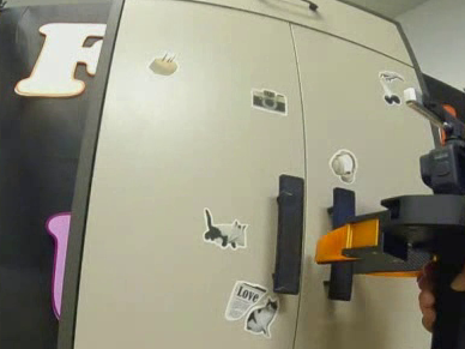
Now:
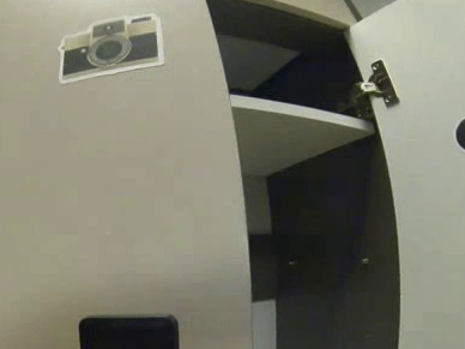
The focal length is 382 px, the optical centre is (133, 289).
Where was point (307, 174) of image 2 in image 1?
hidden
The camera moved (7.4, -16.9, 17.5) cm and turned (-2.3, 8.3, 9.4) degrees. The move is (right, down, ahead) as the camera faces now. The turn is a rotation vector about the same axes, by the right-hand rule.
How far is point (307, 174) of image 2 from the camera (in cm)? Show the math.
Same point in image 1: hidden, so can't triangulate
Depth ≈ 45.0 cm
